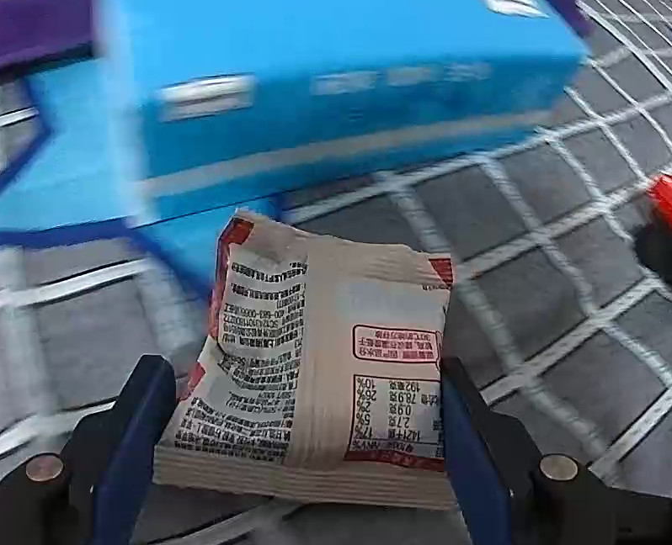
Input: How much distance separates the camera from the blue tissue pack located at column 344, row 44?
a) 608 millimetres
b) 214 millimetres
c) 127 millimetres
d) 360 millimetres
Output: c
Input: Please report the distance between the lens and the surface at column 399, row 451.
a) 106 millimetres
b) 62 millimetres
Output: a
Input: How far does the surface at column 291, row 43 lie from the point of view of this shot?
a) 240 millimetres
b) 123 millimetres
c) 63 millimetres
Output: b
Input: How long would a straight line from the surface at column 249, row 540 to the blue tissue pack located at column 344, row 44 be?
a) 75 millimetres
b) 213 millimetres
c) 127 millimetres
d) 359 millimetres
Output: c
Input: How far is the surface at column 559, row 208 from where the picture was taken?
a) 190 millimetres
b) 1238 millimetres
c) 355 millimetres
d) 663 millimetres
Output: a
Input: From the surface at column 399, row 451, how far is the surface at column 395, row 386?
Output: 14 millimetres
